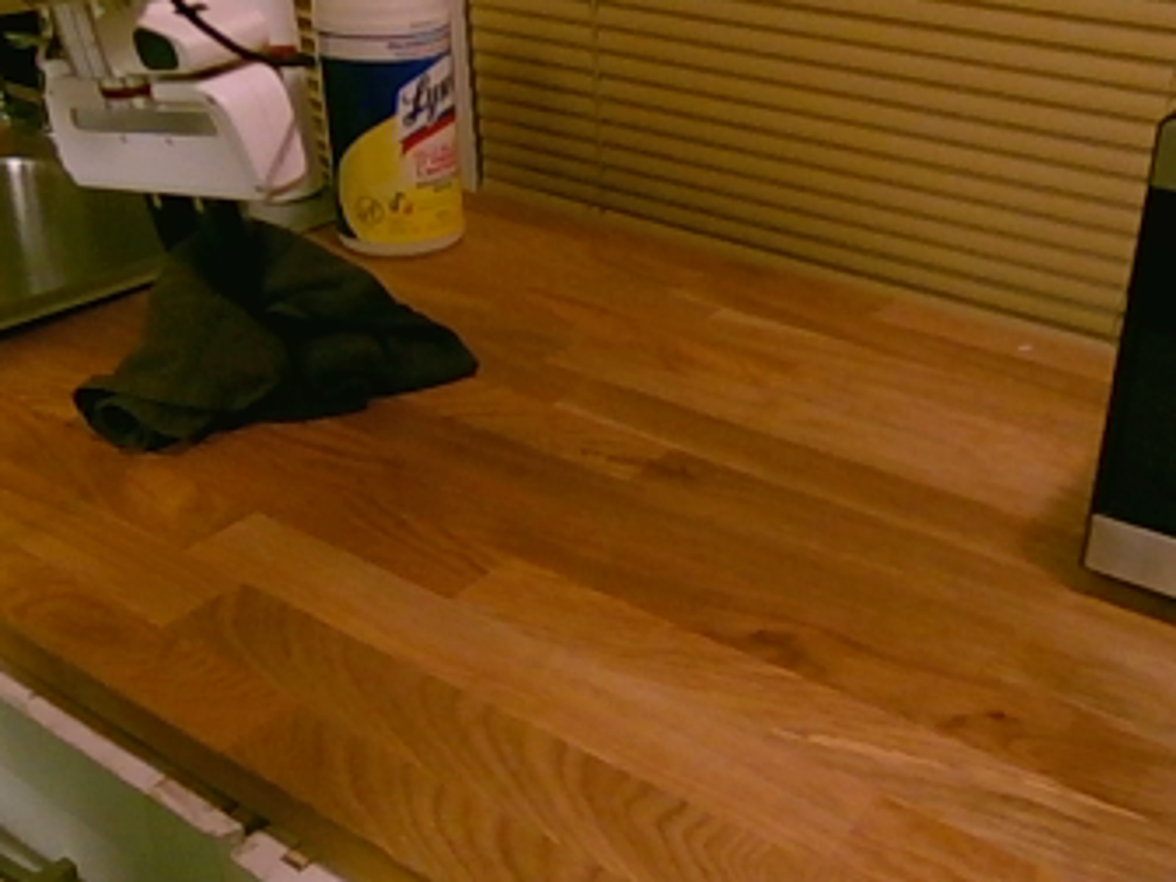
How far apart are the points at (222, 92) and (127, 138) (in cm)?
11.3
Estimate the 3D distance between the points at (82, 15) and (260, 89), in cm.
10.5
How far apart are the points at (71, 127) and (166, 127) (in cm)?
9.5
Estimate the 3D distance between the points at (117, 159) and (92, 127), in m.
0.027
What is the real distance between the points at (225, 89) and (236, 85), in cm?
0.8
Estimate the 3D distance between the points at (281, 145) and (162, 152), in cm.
9.0
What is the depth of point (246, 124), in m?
0.792
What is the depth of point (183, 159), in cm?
83.8
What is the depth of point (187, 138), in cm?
82.6
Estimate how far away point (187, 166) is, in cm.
83.9
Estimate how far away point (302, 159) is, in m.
0.825
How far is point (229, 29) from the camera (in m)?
0.788
